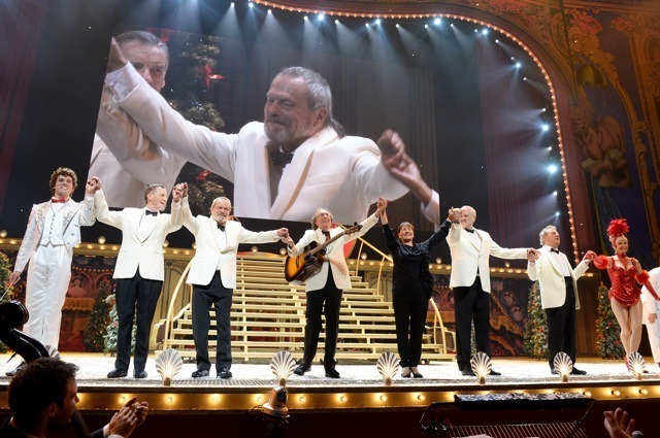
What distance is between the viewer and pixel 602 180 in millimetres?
11297

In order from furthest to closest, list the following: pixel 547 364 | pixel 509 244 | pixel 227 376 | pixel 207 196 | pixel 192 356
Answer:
pixel 509 244, pixel 207 196, pixel 547 364, pixel 192 356, pixel 227 376

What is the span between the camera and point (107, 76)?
9.48 m

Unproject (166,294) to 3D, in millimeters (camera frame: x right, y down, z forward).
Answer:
(-3093, 1424, 9031)

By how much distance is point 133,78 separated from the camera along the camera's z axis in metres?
9.56

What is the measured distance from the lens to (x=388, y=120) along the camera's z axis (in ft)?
35.8

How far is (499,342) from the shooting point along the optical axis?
10.5 meters

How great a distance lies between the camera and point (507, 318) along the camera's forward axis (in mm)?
10656

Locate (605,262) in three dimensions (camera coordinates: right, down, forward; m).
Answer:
(3.58, 0.56, 6.19)

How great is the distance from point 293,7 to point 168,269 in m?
6.70

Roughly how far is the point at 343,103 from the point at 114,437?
9554 millimetres

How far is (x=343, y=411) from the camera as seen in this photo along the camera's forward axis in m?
3.75

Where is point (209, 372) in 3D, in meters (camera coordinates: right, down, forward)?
(-1.16, 1.49, 4.62)

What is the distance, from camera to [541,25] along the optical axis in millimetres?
12172

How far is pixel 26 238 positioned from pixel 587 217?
36.1ft

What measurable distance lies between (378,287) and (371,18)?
6647mm

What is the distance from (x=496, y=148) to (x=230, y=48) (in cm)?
666

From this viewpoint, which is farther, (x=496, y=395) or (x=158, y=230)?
(x=158, y=230)

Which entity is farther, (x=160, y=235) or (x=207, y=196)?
(x=207, y=196)

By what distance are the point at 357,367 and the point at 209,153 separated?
17.9 ft

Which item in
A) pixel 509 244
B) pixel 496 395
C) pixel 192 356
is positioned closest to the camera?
pixel 496 395

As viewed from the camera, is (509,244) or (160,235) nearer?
(160,235)

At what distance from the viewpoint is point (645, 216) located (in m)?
11.1
